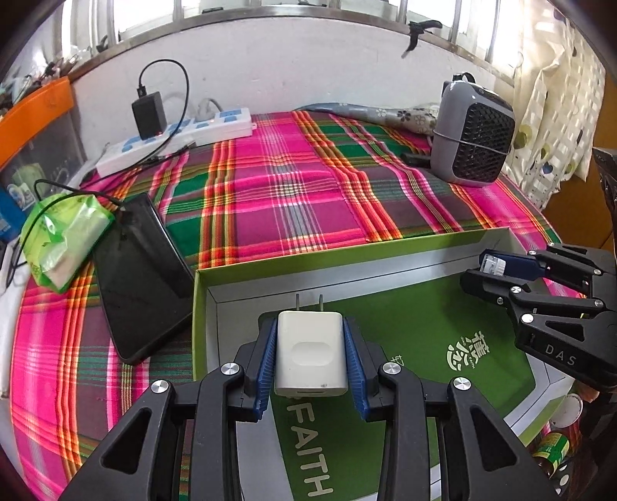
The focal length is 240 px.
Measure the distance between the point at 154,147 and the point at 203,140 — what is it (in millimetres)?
74

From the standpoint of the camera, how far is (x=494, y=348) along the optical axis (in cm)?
12.1

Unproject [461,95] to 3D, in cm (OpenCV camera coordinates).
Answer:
(15.7, -17.0, 15.9)

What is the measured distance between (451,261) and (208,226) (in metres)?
0.19

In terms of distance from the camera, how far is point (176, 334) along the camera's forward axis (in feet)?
0.40

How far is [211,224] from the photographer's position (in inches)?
6.94

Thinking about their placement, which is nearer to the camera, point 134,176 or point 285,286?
point 285,286

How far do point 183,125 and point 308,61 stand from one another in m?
0.24

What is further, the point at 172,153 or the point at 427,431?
the point at 172,153

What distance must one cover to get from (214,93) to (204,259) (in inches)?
13.98

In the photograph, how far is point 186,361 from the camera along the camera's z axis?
11.6cm

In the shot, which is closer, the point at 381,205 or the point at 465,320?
the point at 465,320

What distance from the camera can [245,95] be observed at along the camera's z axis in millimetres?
340

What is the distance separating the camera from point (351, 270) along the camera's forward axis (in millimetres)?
140

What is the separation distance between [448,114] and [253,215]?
0.743 ft

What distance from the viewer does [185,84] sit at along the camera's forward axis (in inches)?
11.50

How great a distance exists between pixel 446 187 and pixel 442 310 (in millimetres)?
167

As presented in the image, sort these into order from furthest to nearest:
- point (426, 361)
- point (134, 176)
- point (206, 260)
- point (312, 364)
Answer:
1. point (134, 176)
2. point (206, 260)
3. point (426, 361)
4. point (312, 364)

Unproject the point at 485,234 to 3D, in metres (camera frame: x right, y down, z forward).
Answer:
(0.140, -0.022, 0.148)

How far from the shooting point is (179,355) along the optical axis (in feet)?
0.38

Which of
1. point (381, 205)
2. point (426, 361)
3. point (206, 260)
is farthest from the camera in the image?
point (381, 205)

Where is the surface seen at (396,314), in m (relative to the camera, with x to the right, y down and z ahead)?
(0.055, 0.032, 0.138)

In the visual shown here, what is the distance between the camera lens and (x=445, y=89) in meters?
0.17
